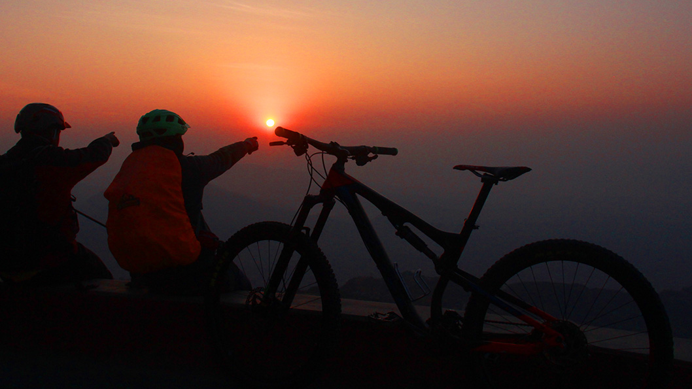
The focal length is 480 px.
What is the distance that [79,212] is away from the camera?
159 inches

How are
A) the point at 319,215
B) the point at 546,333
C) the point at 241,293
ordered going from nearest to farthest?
the point at 546,333
the point at 319,215
the point at 241,293

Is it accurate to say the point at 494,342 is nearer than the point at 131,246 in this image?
Yes

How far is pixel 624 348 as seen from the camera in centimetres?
235

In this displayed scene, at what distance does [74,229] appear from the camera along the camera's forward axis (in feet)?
11.8

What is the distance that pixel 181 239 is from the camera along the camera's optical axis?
3058 millimetres

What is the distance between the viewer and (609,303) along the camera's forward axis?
6.46ft

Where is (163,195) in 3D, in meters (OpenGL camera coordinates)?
(-1.16, 0.00, -3.02)

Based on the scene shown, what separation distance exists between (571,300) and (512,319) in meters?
0.29

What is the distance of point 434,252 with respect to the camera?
7.95ft

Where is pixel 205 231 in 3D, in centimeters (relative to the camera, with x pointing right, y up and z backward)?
(-105, -28, -354)

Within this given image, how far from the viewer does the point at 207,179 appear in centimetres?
347

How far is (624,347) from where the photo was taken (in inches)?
92.7

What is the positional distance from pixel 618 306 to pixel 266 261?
1.87m

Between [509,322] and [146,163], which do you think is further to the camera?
[146,163]

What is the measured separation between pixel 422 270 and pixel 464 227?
295 mm

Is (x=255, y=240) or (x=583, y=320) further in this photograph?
(x=255, y=240)

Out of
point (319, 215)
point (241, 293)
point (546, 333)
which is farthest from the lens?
point (241, 293)

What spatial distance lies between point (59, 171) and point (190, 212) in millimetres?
957

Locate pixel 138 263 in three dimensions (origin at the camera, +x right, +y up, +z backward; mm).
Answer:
(-1314, -438, -3004)

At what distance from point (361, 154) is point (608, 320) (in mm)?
1545

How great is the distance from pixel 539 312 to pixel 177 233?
2.15 m

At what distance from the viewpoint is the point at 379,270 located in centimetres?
261
